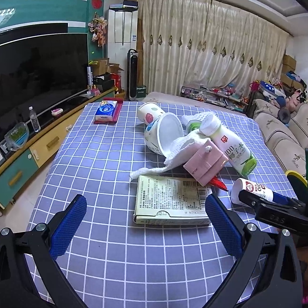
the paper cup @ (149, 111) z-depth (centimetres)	36
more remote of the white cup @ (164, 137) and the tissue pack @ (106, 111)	tissue pack
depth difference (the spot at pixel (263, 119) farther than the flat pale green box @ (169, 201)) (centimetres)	136
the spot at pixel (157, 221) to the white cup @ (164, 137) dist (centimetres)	17
